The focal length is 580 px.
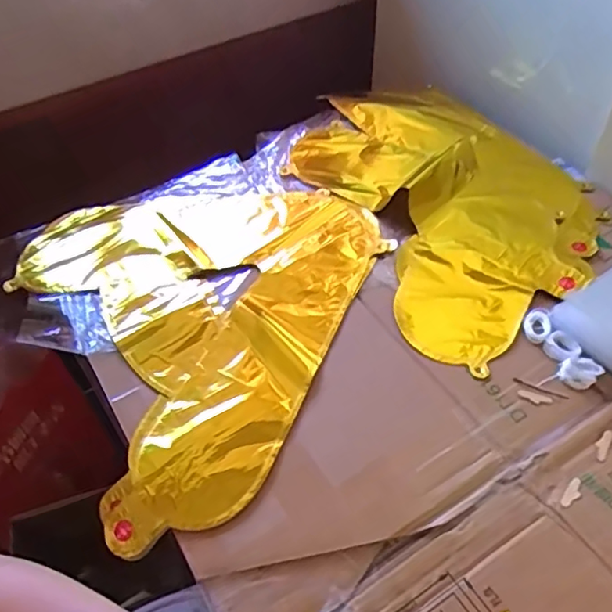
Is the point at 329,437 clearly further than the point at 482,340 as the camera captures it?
No

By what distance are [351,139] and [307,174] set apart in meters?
0.088

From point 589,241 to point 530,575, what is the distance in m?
0.364

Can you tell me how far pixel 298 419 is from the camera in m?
0.480

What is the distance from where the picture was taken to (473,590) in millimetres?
395

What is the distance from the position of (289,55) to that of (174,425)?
2.846 ft

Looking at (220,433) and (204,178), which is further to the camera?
(204,178)

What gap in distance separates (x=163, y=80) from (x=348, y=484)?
83.5 cm

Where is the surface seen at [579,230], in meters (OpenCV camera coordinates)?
(0.288, -0.079, 0.632)

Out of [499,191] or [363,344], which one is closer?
[363,344]

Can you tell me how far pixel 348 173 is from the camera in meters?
0.709

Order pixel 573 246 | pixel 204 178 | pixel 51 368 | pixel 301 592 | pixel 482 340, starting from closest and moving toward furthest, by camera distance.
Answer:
pixel 301 592 < pixel 482 340 < pixel 573 246 < pixel 204 178 < pixel 51 368

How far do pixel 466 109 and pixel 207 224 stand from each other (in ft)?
1.236

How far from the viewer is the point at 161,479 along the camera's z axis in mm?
444

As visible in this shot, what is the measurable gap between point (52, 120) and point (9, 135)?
0.248 ft

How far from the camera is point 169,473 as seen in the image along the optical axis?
0.447m

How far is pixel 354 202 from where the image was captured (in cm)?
67.0

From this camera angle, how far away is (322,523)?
427 millimetres

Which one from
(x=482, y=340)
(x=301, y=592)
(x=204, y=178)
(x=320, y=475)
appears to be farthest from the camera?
(x=204, y=178)

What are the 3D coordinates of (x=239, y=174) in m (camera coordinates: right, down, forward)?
(-0.082, -0.159, 0.707)

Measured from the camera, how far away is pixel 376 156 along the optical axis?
72.7 centimetres

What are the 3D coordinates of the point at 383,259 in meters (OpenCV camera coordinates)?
(0.079, -0.047, 0.599)

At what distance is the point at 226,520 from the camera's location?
42.9 centimetres
